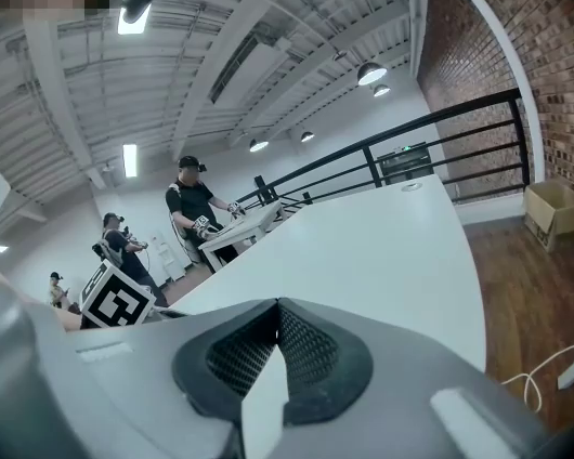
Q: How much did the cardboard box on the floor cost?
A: Can't tell from the photo.
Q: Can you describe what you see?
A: A gripper is held over a white table in a large room with a black railing, a brick wall, hanging lamps and several people in dark caps standing in the background.
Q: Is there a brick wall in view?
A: Yes, on the right.
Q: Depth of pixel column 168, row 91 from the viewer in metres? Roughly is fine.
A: Its depth is about 1.57m.
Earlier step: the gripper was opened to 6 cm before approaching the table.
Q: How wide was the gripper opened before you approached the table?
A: It was opened to 6 cm.
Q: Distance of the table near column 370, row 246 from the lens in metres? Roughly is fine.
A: Roughly 0.29m from the viewpoint.
